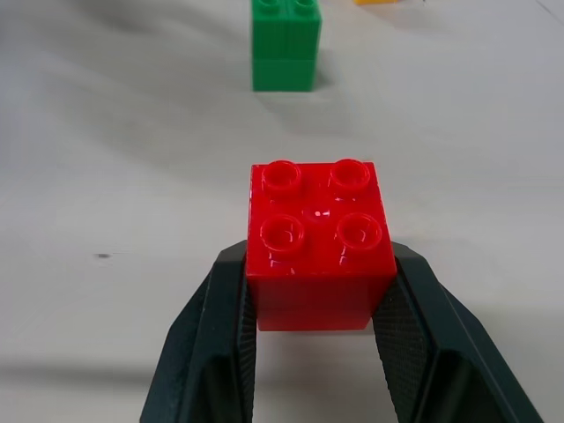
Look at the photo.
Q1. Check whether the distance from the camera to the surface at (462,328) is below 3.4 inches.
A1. Yes.

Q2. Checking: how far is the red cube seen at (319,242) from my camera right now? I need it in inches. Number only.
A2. 3.0

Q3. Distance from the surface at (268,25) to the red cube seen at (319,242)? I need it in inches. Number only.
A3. 4.5

